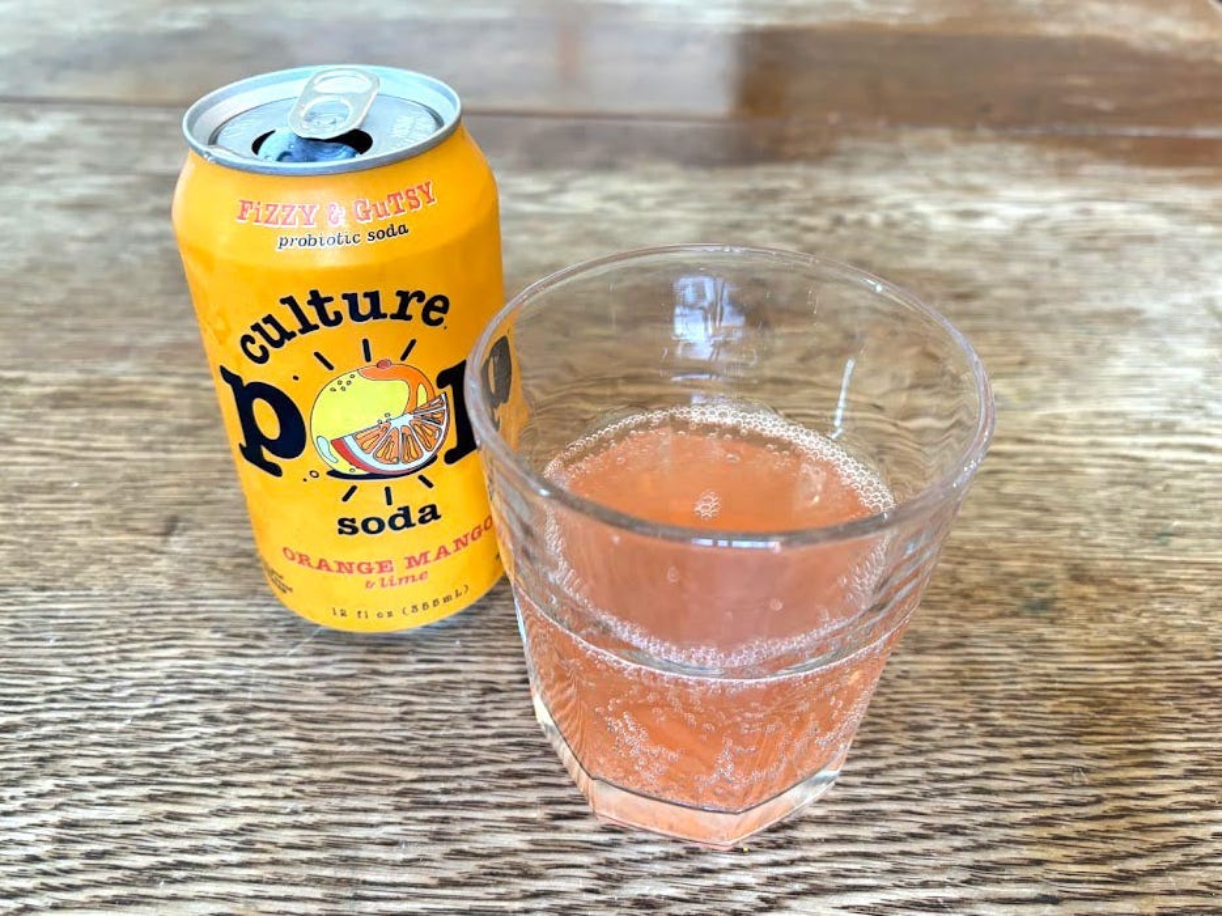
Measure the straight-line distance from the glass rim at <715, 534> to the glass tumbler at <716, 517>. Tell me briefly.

Approximately 57 mm.

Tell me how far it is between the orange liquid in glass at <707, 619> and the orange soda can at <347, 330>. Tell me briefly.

About 87 mm apart.

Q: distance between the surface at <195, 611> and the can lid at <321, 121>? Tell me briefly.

approx 113 mm

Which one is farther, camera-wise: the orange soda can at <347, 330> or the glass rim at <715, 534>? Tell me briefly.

Looks like the orange soda can.

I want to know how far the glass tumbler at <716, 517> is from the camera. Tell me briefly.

The glass tumbler at <716, 517> sits about 322 mm away.

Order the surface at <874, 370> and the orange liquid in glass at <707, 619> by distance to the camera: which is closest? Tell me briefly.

The orange liquid in glass at <707, 619> sits closer.

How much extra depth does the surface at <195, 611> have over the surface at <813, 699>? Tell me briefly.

About 57 mm.

